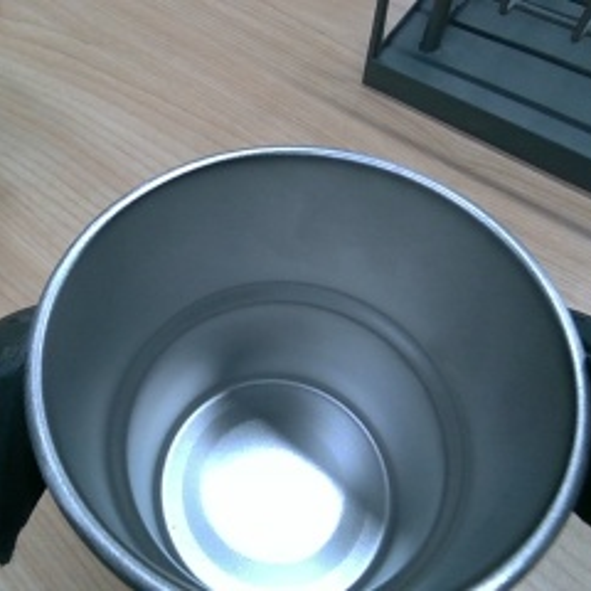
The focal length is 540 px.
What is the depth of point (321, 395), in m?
0.127
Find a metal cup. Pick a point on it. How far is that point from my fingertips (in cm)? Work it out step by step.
Where the fingertips would meet: pixel (285, 326), depth: about 11.2 cm
Metal cup: pixel (306, 402), depth: about 12.9 cm
Forward = object depth - fingertip depth = 12.9 - 11.2 = 1.7 cm
Right of the fingertips: about 0.6 cm
Down from the fingertips: about 1.9 cm
Straight-line distance = sqrt(forward^2 + right^2 + down^2) = sqrt(1.7^2 + 0.6^2 + 1.9^2) = 2.6 cm
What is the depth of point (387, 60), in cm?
23.4
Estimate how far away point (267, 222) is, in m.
0.094
